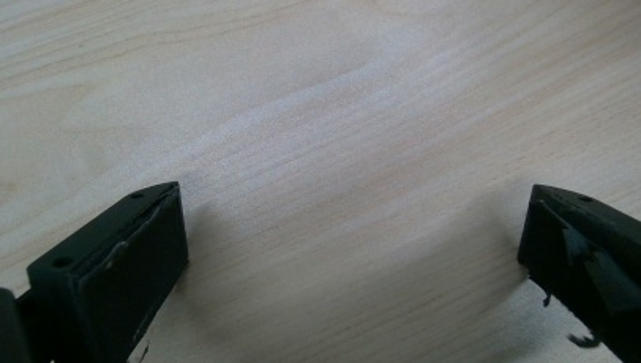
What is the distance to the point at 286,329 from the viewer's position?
92 mm

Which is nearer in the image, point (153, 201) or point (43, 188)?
point (153, 201)

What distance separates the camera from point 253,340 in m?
0.092

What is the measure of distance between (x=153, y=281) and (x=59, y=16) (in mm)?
101

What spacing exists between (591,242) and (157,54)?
12.6cm

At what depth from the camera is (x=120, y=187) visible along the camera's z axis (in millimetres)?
101

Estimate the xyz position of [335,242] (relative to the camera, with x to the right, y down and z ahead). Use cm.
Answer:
(0.4, 1.7, 9.7)

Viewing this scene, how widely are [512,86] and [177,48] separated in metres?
0.107

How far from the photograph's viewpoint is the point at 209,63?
109mm

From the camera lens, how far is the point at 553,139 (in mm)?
103

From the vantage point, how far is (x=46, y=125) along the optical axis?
4.14 inches

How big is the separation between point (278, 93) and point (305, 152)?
0.068 ft

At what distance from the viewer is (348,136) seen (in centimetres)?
10.4

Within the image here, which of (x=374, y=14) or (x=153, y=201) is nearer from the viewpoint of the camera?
(x=153, y=201)

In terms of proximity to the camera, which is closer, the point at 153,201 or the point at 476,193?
the point at 153,201

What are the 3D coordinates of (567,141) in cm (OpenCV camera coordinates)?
(7.5, -1.2, 10.2)

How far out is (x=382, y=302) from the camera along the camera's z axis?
0.093m

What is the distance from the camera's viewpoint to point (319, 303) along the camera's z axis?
0.094m

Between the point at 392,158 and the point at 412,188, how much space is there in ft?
0.035

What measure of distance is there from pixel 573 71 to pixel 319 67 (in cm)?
8.1

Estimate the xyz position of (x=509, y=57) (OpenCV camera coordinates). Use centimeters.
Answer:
(6.0, -4.0, 10.8)
